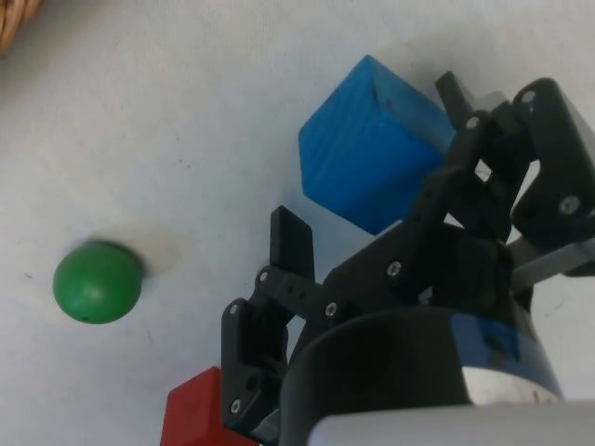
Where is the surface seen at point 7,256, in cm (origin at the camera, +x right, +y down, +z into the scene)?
(-16.3, 1.3, 31.9)

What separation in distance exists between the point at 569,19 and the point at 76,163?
23.1 cm

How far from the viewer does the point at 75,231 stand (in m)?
0.308

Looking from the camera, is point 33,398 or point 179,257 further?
point 33,398

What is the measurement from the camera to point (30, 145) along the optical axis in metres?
0.269

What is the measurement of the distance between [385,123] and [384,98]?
0.047ft

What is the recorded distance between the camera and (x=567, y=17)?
236 millimetres

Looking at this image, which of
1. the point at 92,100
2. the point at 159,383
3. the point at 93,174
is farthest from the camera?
the point at 159,383

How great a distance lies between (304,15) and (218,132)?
0.068 metres

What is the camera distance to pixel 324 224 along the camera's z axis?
31.0cm

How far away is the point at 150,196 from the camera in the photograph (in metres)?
0.293

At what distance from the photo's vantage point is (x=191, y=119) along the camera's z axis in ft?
0.862

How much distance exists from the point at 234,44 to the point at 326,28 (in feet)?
0.128

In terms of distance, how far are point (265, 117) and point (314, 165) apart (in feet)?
0.144

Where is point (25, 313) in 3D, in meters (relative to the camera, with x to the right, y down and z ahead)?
(-0.170, 0.050, 0.353)

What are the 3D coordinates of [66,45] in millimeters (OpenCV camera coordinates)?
(-97, -78, 237)

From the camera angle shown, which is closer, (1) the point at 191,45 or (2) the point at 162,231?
(1) the point at 191,45

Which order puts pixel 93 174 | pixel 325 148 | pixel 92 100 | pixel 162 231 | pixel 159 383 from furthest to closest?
pixel 159 383 > pixel 162 231 > pixel 93 174 > pixel 92 100 > pixel 325 148

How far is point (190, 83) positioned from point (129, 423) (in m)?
0.305

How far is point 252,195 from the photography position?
0.295 m

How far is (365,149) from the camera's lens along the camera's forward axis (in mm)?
217

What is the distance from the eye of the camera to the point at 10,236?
30.9cm

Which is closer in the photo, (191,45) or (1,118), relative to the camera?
(191,45)
